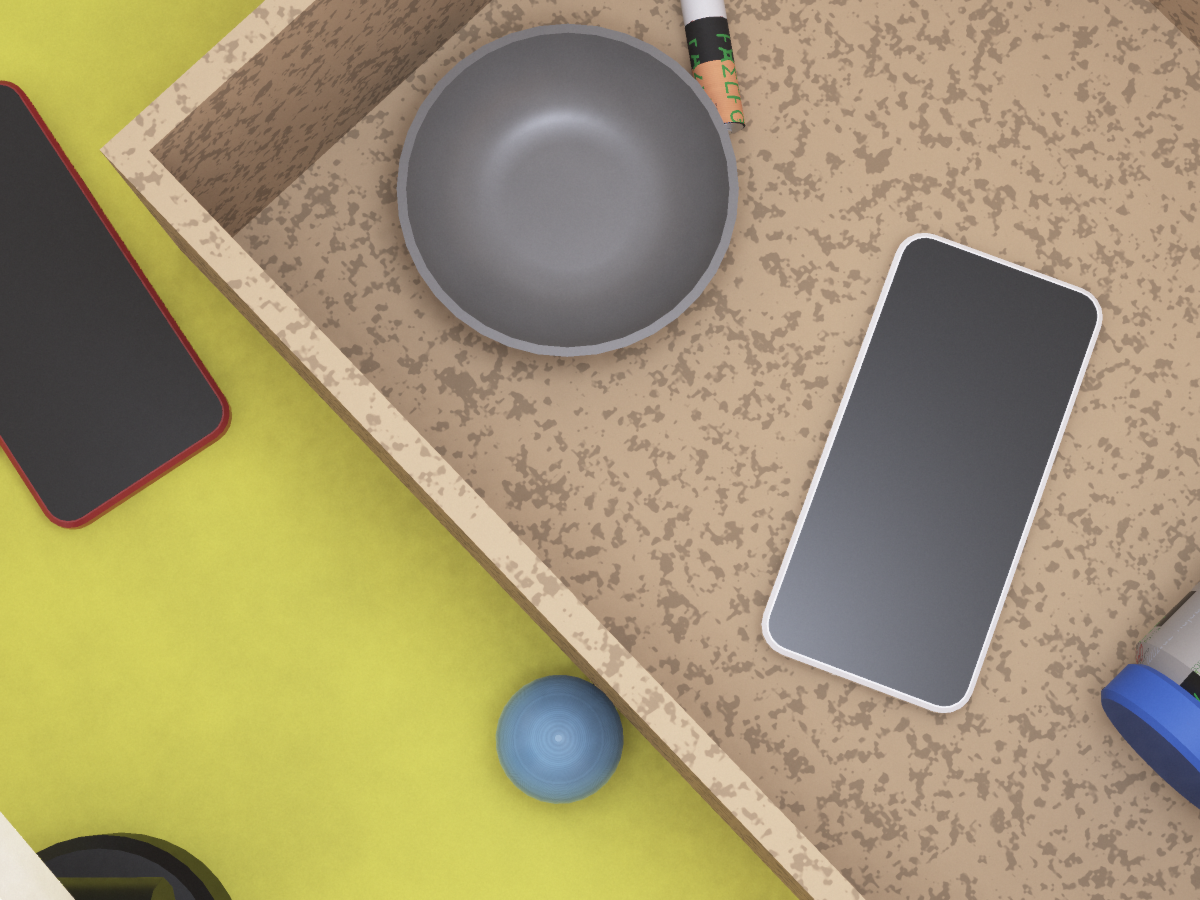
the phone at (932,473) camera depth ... 71.7 cm
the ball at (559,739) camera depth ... 67.7 cm
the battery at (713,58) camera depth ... 73.0 cm
